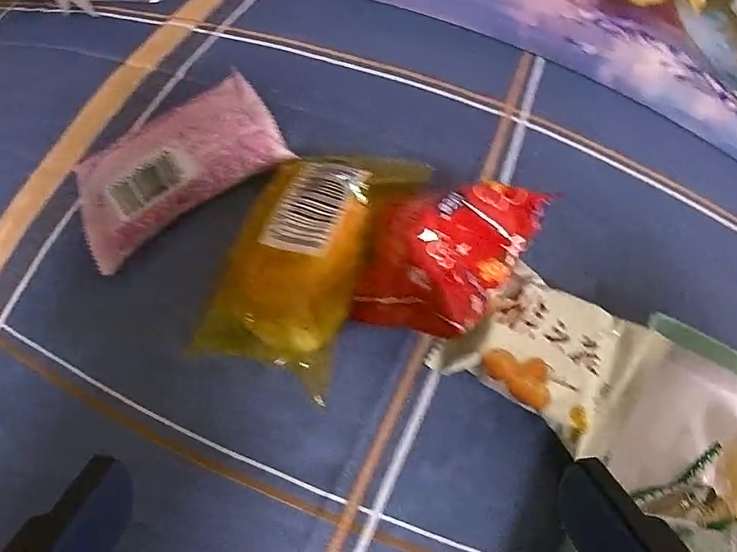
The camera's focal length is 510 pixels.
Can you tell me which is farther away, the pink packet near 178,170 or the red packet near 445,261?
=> I'd go with the pink packet.
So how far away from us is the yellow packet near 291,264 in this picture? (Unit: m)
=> The camera is 0.171 m from the yellow packet near 291,264.
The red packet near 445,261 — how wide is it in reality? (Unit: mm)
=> The red packet near 445,261: about 55 mm.
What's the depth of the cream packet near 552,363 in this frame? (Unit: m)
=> Roughly 0.176 m.
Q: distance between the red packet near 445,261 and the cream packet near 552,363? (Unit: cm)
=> Just about 5.6 cm.
